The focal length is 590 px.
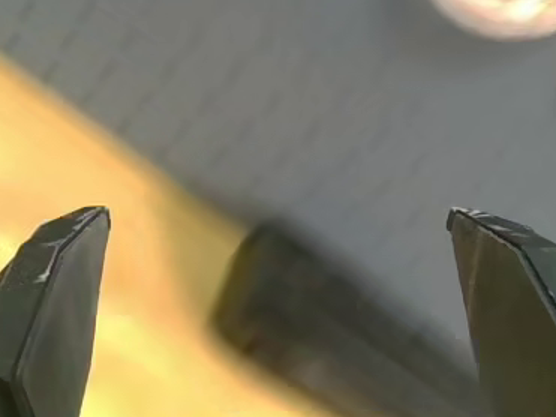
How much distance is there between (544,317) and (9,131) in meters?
0.259

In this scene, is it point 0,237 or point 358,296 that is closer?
point 0,237

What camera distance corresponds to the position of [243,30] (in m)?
0.274

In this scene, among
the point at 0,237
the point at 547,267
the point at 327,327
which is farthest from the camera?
the point at 327,327

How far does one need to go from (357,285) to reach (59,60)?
20.2cm

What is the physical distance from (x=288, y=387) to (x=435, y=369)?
92mm

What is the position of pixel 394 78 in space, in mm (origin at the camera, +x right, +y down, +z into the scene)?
(54, -60, 276)

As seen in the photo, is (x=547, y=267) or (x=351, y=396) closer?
(x=547, y=267)

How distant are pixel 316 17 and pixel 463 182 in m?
0.111

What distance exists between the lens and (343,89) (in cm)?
28.3

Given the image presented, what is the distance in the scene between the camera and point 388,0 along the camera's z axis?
255 millimetres

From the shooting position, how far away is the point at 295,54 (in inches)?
10.90

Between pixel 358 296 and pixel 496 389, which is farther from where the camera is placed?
pixel 358 296

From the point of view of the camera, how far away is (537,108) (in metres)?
0.274

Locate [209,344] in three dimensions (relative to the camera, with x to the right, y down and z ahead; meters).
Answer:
(-0.033, 0.065, 0.288)

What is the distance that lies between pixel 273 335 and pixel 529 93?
0.523 ft

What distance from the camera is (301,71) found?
11.07 inches

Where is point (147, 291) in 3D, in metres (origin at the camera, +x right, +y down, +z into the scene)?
(-0.062, 0.040, 0.282)

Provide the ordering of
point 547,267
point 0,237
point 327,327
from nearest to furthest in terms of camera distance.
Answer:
point 547,267
point 0,237
point 327,327

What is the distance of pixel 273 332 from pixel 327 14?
14.8 cm

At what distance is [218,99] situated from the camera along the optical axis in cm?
29.8

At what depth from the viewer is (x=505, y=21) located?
0.224 metres

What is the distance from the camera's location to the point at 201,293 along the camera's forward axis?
11.94 inches
